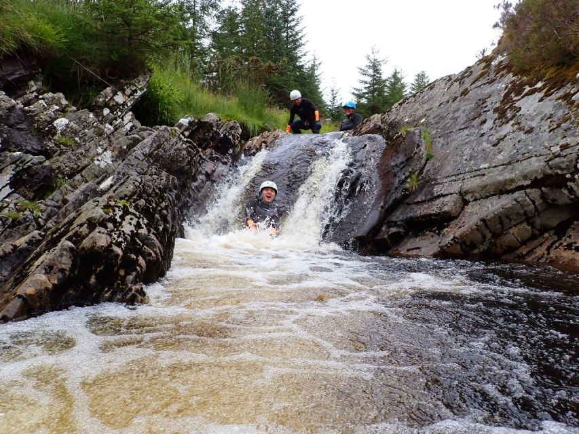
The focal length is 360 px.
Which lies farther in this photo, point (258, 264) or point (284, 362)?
point (258, 264)

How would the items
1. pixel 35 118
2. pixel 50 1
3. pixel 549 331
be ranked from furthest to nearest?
pixel 50 1, pixel 35 118, pixel 549 331

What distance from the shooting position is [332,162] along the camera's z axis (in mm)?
8141

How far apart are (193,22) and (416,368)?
56.0 feet

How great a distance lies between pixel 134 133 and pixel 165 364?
234 inches

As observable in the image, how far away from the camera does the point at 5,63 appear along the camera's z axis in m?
5.58

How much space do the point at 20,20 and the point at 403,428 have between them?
7360 millimetres

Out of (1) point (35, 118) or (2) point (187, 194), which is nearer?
(1) point (35, 118)

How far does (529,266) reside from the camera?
423 cm

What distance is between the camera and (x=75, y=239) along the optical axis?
10.0 feet

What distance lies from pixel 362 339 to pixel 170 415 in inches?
50.6

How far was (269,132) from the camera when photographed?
1056 cm

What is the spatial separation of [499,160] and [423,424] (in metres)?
4.78

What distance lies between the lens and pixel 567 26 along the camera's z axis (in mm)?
4992

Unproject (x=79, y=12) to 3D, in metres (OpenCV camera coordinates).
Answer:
(-4.10, -4.00, 7.00)

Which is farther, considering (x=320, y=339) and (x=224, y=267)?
(x=224, y=267)

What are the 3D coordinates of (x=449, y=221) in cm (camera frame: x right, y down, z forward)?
(237, 7, 530)

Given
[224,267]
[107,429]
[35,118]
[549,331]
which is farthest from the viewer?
[35,118]

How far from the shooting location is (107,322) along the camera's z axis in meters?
2.54

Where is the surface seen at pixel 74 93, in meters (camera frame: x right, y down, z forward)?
(-3.99, -2.29, 6.64)

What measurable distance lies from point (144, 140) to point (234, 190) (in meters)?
2.40

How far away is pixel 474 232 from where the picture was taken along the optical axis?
4848 millimetres

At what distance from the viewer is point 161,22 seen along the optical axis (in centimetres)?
667
